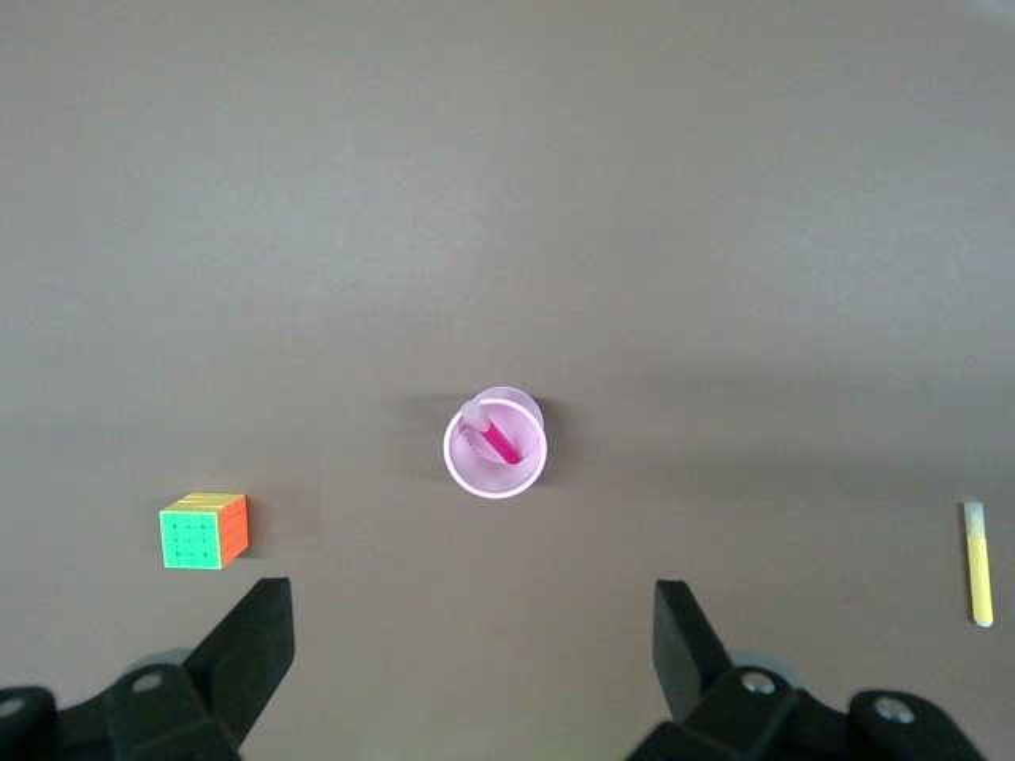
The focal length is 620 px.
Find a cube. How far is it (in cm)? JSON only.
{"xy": [202, 527], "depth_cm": 60.5}
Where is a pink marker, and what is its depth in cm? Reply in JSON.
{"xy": [473, 416], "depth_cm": 55.9}
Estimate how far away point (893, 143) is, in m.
0.572
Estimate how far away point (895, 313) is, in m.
0.592
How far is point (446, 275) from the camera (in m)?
0.615
